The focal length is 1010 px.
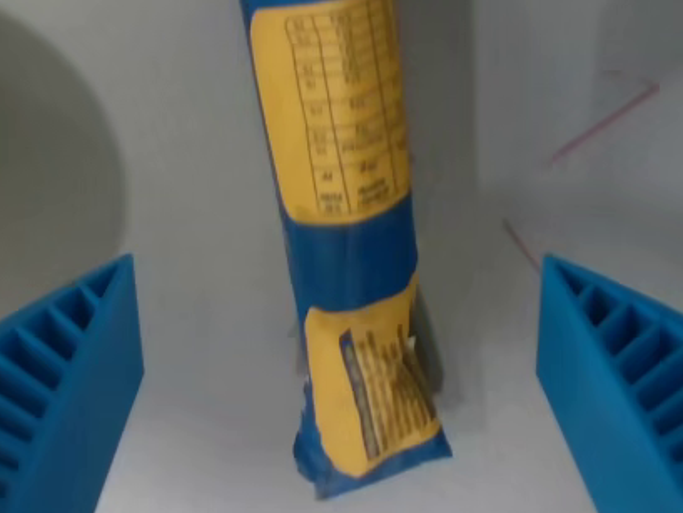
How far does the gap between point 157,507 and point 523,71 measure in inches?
6.37

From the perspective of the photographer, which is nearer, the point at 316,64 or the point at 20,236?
the point at 316,64

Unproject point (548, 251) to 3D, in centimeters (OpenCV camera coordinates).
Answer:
(5.4, -0.1, 26.4)

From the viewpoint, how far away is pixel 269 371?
27.8cm

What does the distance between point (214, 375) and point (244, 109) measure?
0.076 m

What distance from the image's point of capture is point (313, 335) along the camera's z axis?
9.60 inches

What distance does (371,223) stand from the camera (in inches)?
8.99

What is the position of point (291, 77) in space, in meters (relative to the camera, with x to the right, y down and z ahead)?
(-0.011, -0.038, 0.216)

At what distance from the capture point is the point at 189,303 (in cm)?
27.1

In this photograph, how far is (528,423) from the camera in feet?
0.932

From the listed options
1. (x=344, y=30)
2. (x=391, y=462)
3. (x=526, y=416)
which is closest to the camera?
(x=344, y=30)

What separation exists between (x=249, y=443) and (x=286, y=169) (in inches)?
3.74

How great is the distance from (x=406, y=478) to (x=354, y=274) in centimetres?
8.6

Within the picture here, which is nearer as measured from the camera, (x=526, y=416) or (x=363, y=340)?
(x=363, y=340)

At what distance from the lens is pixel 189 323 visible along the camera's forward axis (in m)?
0.273

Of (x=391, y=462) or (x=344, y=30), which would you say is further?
(x=391, y=462)

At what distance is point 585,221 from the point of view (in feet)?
0.856

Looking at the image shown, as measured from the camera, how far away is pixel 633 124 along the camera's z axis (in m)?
0.251

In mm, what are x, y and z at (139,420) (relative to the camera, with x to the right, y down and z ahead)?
(-57, 46, 284)

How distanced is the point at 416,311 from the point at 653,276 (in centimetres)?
6.3

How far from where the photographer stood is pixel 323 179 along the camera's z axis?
8.81 inches

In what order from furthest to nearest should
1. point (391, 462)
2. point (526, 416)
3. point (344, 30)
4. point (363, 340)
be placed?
1. point (526, 416)
2. point (391, 462)
3. point (363, 340)
4. point (344, 30)
